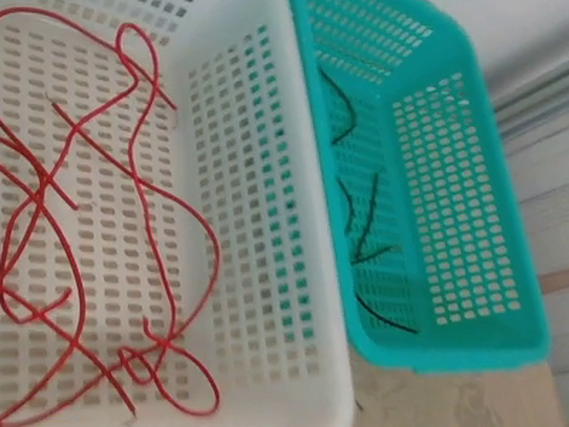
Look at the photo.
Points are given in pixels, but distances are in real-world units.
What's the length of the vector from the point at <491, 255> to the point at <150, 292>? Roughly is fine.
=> 0.33 m.
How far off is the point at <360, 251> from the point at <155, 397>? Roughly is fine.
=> 0.26 m.
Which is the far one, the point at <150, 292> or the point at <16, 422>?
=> The point at <150, 292>.
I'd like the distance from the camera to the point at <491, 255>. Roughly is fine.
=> 0.54 m.
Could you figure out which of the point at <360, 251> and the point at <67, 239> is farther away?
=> The point at <360, 251>.
